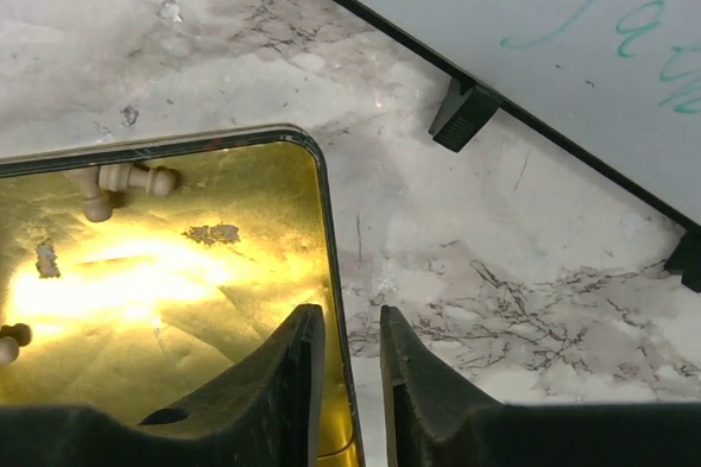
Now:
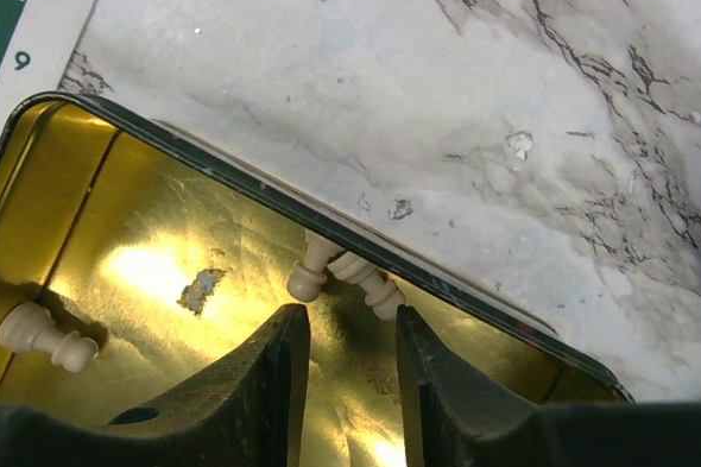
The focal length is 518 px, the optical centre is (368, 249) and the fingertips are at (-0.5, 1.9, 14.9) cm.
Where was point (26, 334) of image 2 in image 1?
out of view
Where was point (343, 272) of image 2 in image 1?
[111, 184]
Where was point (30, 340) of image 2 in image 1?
out of view
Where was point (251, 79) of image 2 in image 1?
out of view
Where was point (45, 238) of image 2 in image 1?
out of view
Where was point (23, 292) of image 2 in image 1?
out of view
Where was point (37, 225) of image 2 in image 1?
out of view
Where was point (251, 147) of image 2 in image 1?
out of view
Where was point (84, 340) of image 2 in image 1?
[2, 340]
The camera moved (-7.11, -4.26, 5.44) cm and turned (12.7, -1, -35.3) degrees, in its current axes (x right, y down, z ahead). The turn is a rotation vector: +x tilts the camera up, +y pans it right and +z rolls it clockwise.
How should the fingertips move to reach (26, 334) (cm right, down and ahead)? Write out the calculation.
In image 1: out of view, so can't triangulate
Depth: about 16.1 cm
Right of the camera: about -10.8 cm
Down from the camera: about 2.7 cm
From the fingertips = (right, down, depth) - fingertips = (-10.8, 2.7, 16.1) - (-0.5, 1.9, 14.9) = (-10.3, 0.8, 1.2) cm
Would the fingertips close on that exact spot? no
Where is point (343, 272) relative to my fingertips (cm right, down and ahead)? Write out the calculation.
In image 1: (111, 184)
Lens distortion: small
With the camera's turn undone = (111, 184) rotated by (-12.7, 1, 35.3) degrees = (178, 164)
Shift in x = 178 - 343 = -165 px
Pixels from centre = 178 - 368 = -190 px
Depth = (focal length * move right - pixels from centre * move ahead) / shift = (518 * (-7.11) - (-190) * 5.44) / (-165) = (-3682.98 - (-1033.6)) / (-165) = -2649.38 / (-165) = 16.1 cm
Right of the camera = (x - centre x) * depth / focal length = (343 - 368) * 16.1 / 518 = -0.8 cm
Down from the camera = (y - centre y) * depth / focal length = (272 - 249) * 16.1 / 518 = 0.7 cm
From the fingertips = (right, down, depth) - fingertips = (-0.8, 0.7, 16.1) - (-0.5, 1.9, 14.9) = (-0.3, -1.2, 1.2) cm
Would the fingertips close on that exact spot? no
